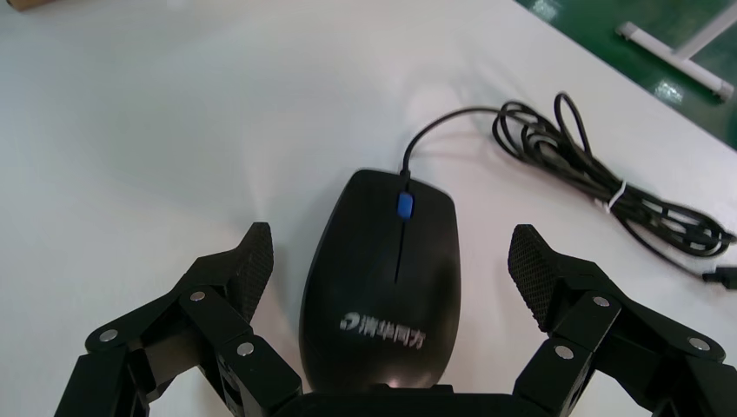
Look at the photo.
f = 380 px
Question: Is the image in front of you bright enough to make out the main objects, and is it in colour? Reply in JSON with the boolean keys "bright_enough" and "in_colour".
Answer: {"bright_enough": true, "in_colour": true}

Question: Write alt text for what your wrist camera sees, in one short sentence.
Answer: A wired computer mouse with a bundled cable lies on a white table between two gripper fingers.

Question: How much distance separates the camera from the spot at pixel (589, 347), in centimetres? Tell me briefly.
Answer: Depth: 8.1 cm.

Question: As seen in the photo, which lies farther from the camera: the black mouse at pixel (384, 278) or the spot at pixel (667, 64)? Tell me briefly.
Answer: The spot at pixel (667, 64), by depth.

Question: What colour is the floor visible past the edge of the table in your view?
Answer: Dark green

